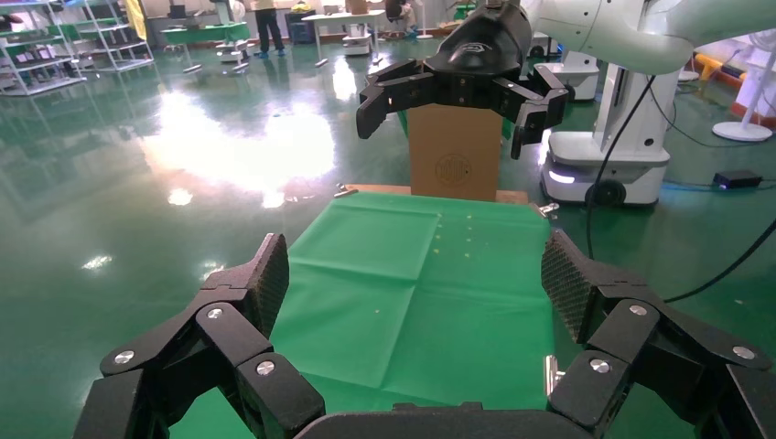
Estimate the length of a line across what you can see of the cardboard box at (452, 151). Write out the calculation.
True size ~ 38.1 cm
Endpoints: (409, 148), (500, 156)
Size in pixels = sqrt((500 - 409)**2 + (156 - 148)**2) = 91 px
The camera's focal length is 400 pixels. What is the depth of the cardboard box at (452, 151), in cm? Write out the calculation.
Distance = focal length * true size / size in pixels = 400 * 38.1 / 91 = 167.5 cm
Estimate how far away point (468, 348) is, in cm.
67.5
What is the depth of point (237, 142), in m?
3.290
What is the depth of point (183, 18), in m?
5.583
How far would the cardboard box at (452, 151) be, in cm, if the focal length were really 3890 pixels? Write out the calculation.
Distance = focal length * true size / size in pixels = 3890 * 38.1 / 91 = 1628.7 cm
